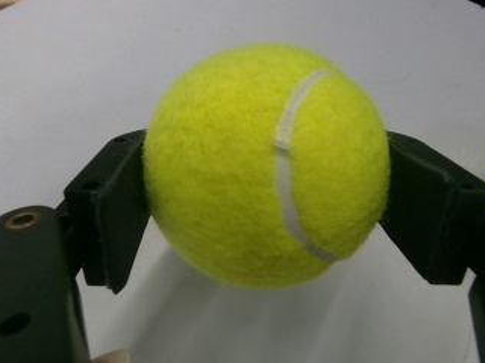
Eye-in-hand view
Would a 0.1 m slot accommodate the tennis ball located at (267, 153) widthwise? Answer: Yes
